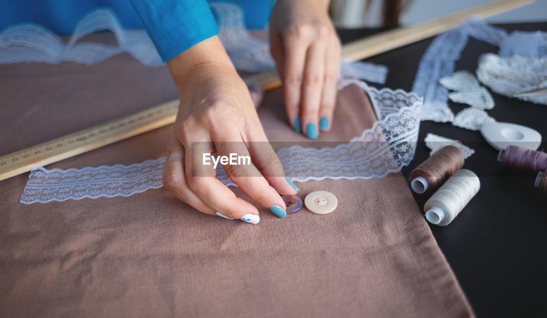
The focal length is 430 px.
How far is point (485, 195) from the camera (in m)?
0.332
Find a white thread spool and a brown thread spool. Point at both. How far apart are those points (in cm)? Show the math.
White thread spool: at (451, 197), depth ≈ 30.5 cm
Brown thread spool: at (436, 169), depth ≈ 32.8 cm
Gap across the image ≈ 1.9 cm
Depth gap = 32.8 − 30.5 = 2.3 cm
Straight-line distance = √(gap across the image² + depth gap²) = √(1.9² + 2.3²) = 3.0 cm
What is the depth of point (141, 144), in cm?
40.8
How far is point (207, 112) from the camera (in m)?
0.317
